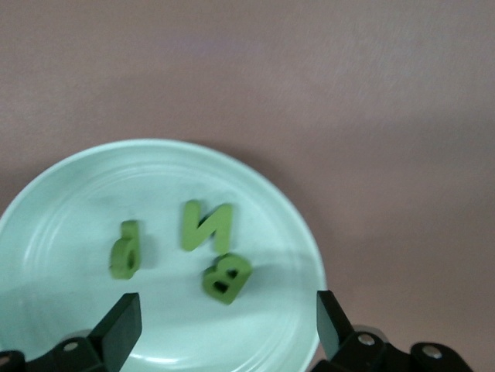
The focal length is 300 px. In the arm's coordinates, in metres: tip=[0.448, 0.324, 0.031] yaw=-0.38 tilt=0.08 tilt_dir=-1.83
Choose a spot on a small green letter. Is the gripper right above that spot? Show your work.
Small green letter: at (224, 279)
Spot straight below the gripper: (231, 274)
Gap right in the picture ≈ -0.004 m
Gap up in the picture ≈ -0.003 m
Picture right, in the arm's axes = (cos(yaw), sin(yaw)) = (cos(-0.38), sin(-0.38)) = (0.929, -0.371)
Picture up, in the arm's axes = (-sin(yaw), cos(yaw)) = (0.371, 0.929)
Move = gap right × picture right + gap up × picture up = -0.004 × (0.929, -0.371) + (-0.003) × (0.371, 0.929) = (-0.005, -0.001) m
New position = tip + move = (0.448, 0.324) + (-0.005, -0.001) = (0.443, 0.323) m
Length of the move = √((-0.005)² + (-0.001)²) = 0.005 m
Lined up (within 0.02 m)? 0.005 < 0.02, so yes
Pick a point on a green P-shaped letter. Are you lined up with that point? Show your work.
Green P-shaped letter: at (126, 255)
Spot straight below the gripper: (231, 274)
Gap right in the picture ≈ -0.059 m
Gap up in the picture ≈ 0.019 m
Picture right, in the arm's axes = (cos(yaw), sin(yaw)) = (cos(-0.38), sin(-0.38)) = (0.929, -0.371)
Picture up, in the arm's axes = (-sin(yaw), cos(yaw)) = (0.371, 0.929)
Move = gap right × picture right + gap up × picture up = -0.059 × (0.929, -0.371) + 0.019 × (0.371, 0.929) = (-0.048, 0.040) m
New position = tip + move = (0.448, 0.324) + (-0.048, 0.040) = (0.400, 0.364) m
Length of the move = √((-0.048)² + 0.040²) = 0.062 m
Lined up (within 0.02 m)? 0.062 ≥ 0.02, so no
